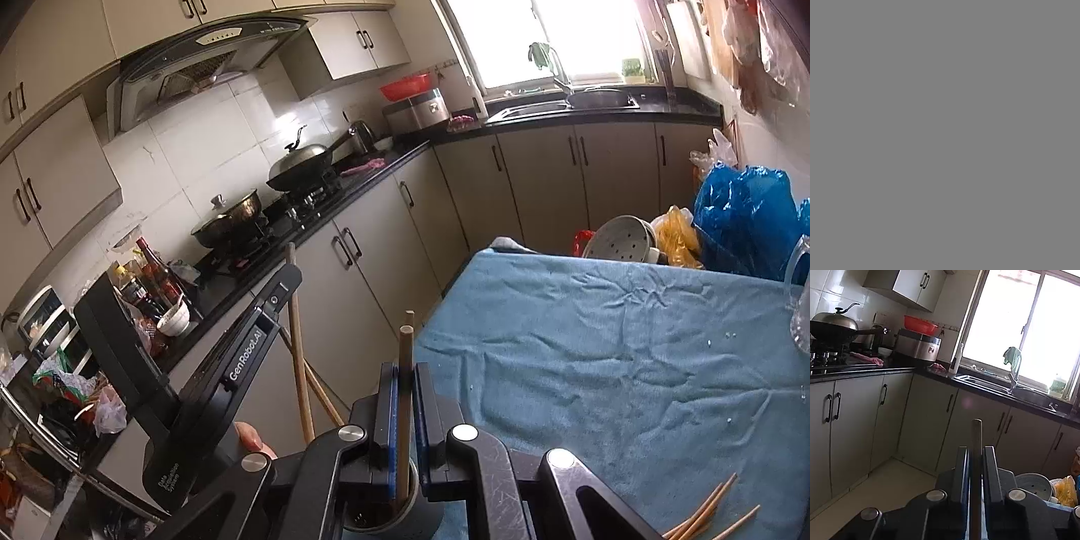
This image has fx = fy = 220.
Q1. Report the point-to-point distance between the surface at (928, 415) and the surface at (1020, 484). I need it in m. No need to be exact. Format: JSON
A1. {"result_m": 0.9}

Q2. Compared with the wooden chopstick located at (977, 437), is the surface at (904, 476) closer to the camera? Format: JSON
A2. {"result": false}

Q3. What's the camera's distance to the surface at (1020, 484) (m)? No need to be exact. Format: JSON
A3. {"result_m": 0.8}

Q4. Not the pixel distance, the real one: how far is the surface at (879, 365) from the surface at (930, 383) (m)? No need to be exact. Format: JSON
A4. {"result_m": 0.4}

